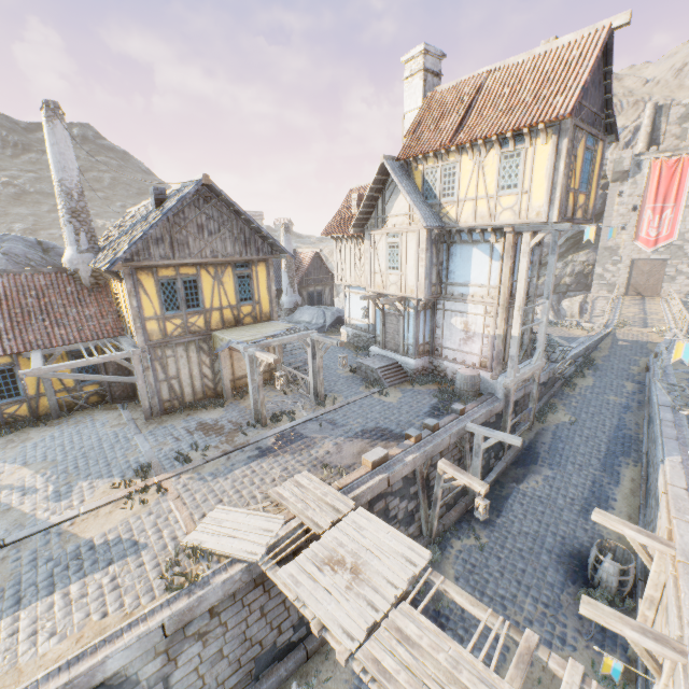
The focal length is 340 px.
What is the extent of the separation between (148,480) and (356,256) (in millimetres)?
15202

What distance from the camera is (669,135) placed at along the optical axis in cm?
3684

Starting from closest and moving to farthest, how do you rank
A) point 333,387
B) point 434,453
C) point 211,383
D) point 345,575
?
point 345,575 < point 434,453 < point 211,383 < point 333,387

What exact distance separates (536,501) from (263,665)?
1065 cm

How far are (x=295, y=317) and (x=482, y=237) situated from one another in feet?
56.7

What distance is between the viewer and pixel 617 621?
589 cm

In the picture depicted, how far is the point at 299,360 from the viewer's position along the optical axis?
17969mm

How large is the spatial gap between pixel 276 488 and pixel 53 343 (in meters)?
11.0

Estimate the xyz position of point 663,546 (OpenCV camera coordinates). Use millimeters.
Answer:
(6775, 4285, 7312)

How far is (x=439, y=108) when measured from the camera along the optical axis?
14.7 m

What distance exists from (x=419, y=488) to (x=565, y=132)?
12113 mm

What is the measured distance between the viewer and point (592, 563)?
9977 millimetres

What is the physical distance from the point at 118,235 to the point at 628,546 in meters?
22.8

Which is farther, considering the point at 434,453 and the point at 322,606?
the point at 434,453

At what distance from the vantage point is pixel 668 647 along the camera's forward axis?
5504 millimetres

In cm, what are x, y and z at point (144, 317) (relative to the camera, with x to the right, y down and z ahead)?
(-740, -102, 1277)

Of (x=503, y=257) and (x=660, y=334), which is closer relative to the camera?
(x=503, y=257)

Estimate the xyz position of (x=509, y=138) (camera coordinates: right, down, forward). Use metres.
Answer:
(5.58, -6.96, 11.63)

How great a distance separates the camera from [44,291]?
1423 centimetres

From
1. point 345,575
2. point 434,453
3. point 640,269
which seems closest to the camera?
point 345,575

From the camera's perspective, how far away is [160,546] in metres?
7.79

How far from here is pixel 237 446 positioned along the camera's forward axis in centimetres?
1152

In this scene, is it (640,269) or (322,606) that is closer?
(322,606)
